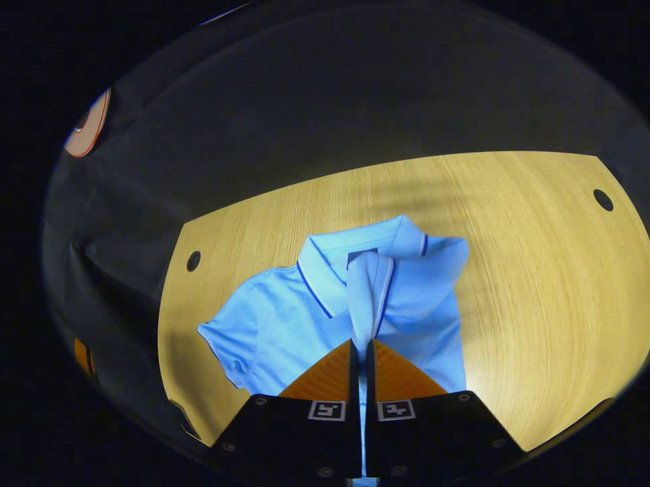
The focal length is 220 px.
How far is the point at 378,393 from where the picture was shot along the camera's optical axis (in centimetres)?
7.4

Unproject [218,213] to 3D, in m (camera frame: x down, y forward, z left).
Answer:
(-0.080, 0.466, 0.255)

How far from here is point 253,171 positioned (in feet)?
1.136

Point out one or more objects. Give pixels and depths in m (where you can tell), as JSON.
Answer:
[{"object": "shirt", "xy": [275, 325], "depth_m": 0.263}, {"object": "table", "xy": [552, 284]}, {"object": "collar", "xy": [329, 267], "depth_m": 0.272}]

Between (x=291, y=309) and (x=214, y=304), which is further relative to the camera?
(x=214, y=304)

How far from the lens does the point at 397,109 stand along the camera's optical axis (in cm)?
21.6

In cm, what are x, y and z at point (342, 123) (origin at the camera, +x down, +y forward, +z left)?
(-18.2, 24.8, -1.6)

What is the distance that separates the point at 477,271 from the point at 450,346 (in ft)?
0.332

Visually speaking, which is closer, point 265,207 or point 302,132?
point 302,132

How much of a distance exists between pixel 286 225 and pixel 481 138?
0.367 meters

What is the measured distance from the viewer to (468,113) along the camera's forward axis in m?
0.196

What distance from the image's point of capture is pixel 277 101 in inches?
7.86

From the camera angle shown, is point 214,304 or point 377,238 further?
point 214,304

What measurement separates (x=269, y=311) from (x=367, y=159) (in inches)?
12.10

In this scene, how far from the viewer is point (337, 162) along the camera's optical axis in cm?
34.3

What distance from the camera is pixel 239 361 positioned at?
0.834 ft

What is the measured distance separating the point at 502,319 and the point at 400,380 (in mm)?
168

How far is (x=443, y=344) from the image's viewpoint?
173mm
